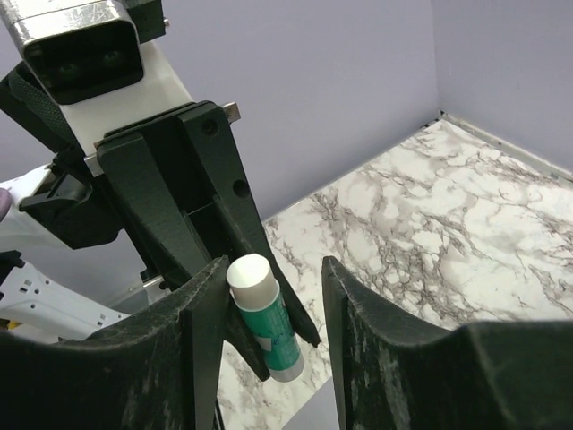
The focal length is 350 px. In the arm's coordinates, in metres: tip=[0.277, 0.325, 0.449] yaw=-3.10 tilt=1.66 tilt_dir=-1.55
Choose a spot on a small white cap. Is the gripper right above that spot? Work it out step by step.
Small white cap: pixel (252, 281)
Spot straight below the gripper: (275, 263)
Offset right in the picture ≈ -0.005 m
Offset up in the picture ≈ -0.016 m
Picture right, in the arm's axes = (cos(yaw), sin(yaw)) = (cos(-3.10), sin(-3.10)) = (-0.999, -0.042)
Picture up, in the arm's axes = (-sin(yaw), cos(yaw)) = (0.042, -0.999)
Move = offset right * picture right + offset up * picture up = -0.005 * (-0.999, -0.042) + (-0.016) * (0.042, -0.999) = (0.004, 0.016) m
New position = tip + move = (0.277, 0.325) + (0.004, 0.016) = (0.281, 0.341) m
Length of the move = sqrt(0.004^2 + 0.016^2) = 0.016 m
Lined up (within 0.02 m)? 0.016 < 0.02, so yes
